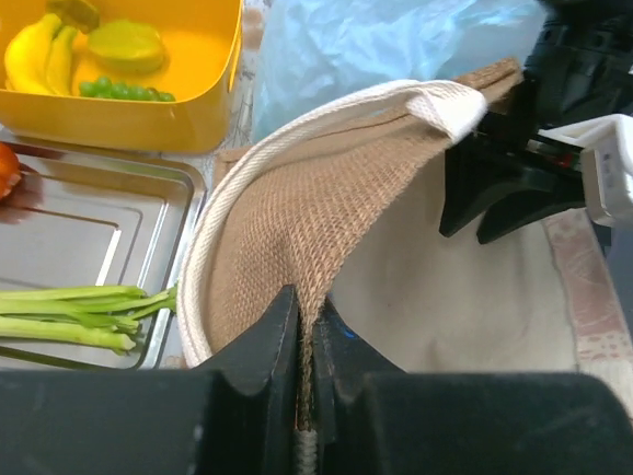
Which is closest to the camera between the point at (x=539, y=248) and the pale-green leek seen at (x=55, y=313)?
The point at (x=539, y=248).
Tell me the distance from the viewpoint to the steel tray seen at (x=77, y=231).
48 cm.
does the point at (x=52, y=433) exceed 1.8 cm in distance from the camera
Yes.
please estimate depth for the point at (x=501, y=259)
37 cm.
So how far away from us is the point at (x=140, y=137) in this picture?
47 cm.
how about the point at (x=242, y=117), is it farther than 80 cm from the camera
No.
